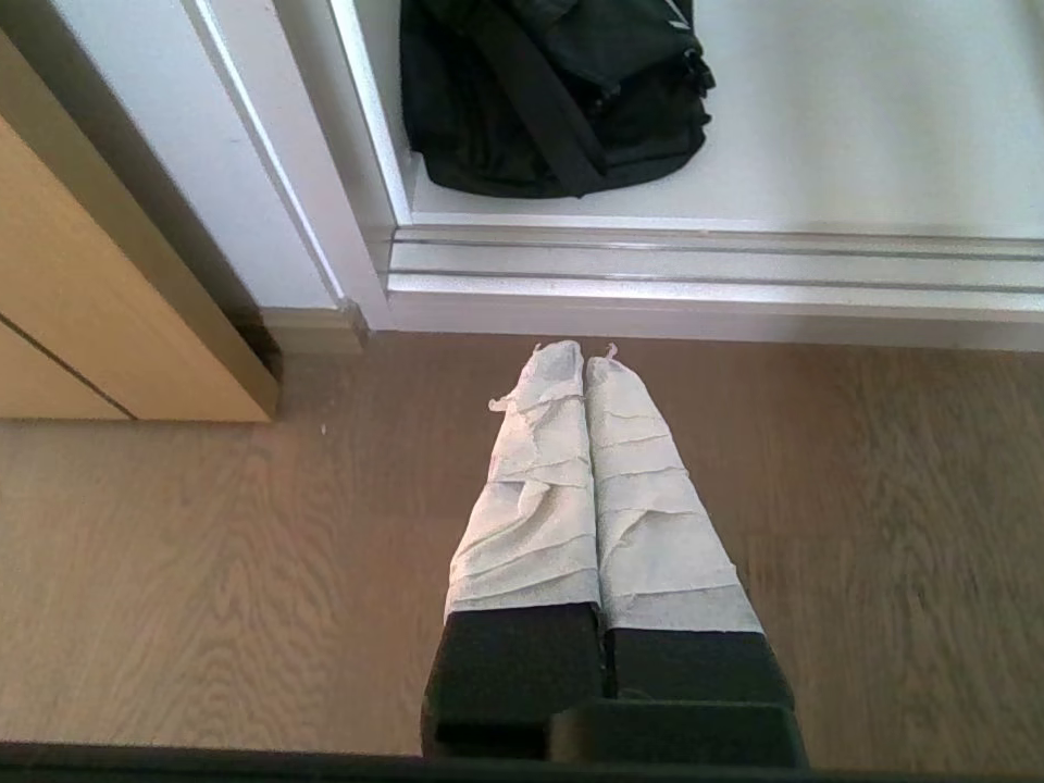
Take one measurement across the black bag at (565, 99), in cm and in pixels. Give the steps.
Actual size: about 34.8 cm
Opposite edges: (401, 99), (705, 99)
Size in pixels = 705 - 401 = 304 px
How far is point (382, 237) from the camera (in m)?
0.76
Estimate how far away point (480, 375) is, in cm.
80.6
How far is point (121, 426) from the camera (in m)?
0.79
